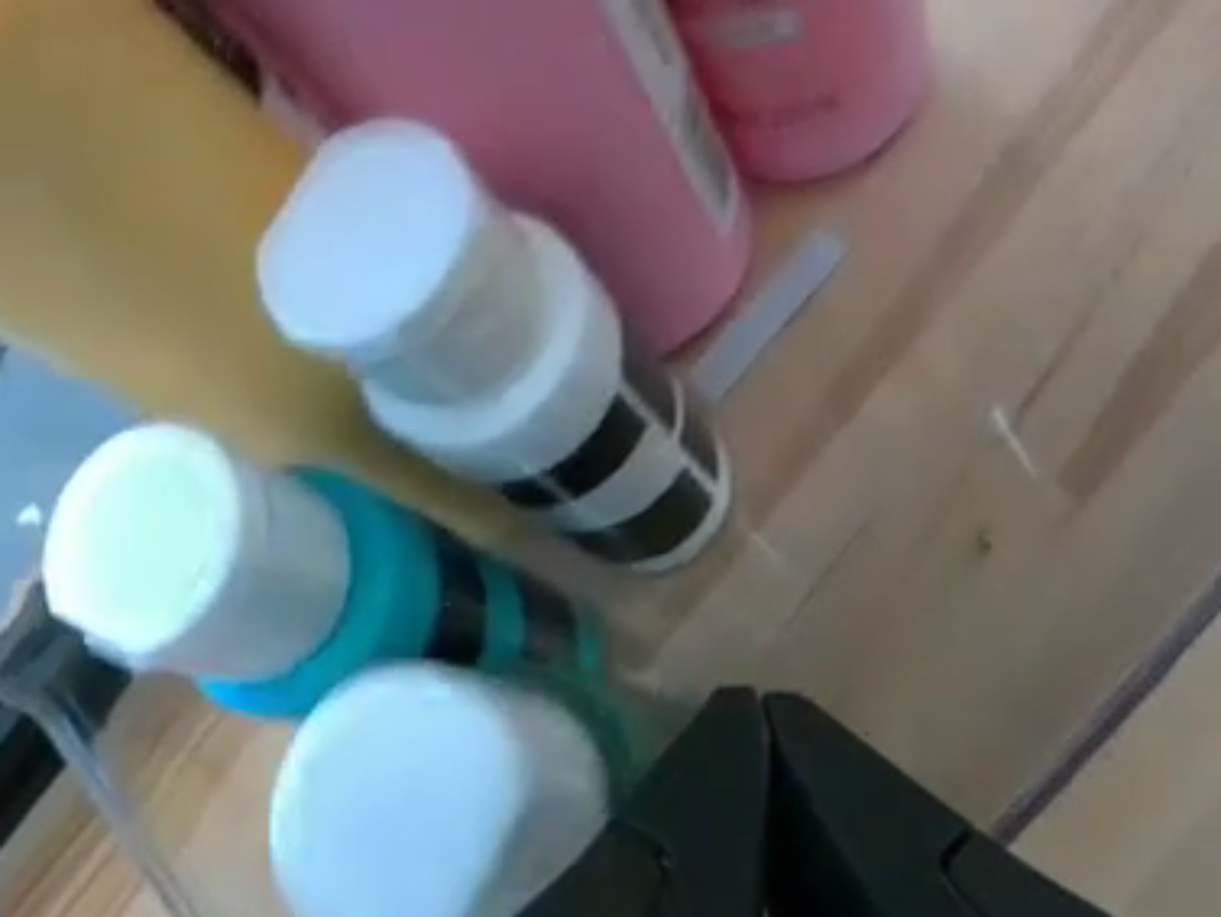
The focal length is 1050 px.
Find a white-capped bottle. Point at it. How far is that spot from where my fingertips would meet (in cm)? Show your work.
Where the fingertips would meet: pixel (762, 760), depth: about 11.0 cm
White-capped bottle: pixel (422, 286), depth: about 11.2 cm
Forward = object depth - fingertip depth = 11.2 - 11.0 = 0.2 cm
Right of the fingertips: about -3.6 cm
Down from the fingertips: about -5.0 cm
Straight-line distance = sqrt(forward^2 + right^2 + down^2) = sqrt(0.2^2 + (-3.6)^2 + (-5.0)^2) = 6.2 cm
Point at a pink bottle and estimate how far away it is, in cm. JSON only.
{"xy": [539, 69], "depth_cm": 13.7}
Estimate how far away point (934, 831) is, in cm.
7.4
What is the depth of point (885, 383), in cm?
20.1
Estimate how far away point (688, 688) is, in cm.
19.8
